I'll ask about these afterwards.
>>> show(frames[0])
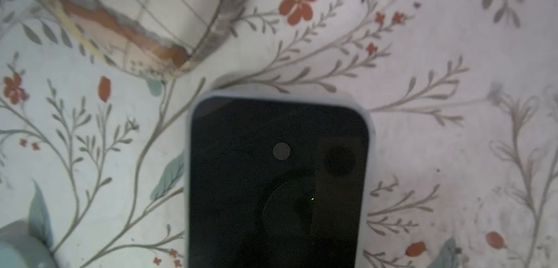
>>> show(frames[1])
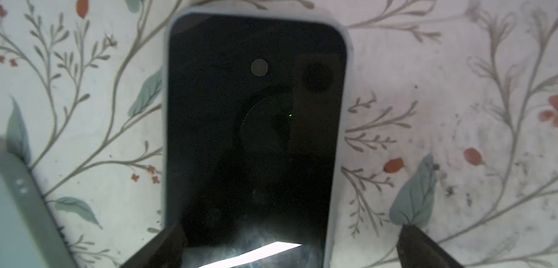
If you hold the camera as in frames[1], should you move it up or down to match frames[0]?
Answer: up
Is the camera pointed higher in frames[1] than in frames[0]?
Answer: no
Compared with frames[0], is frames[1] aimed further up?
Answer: no
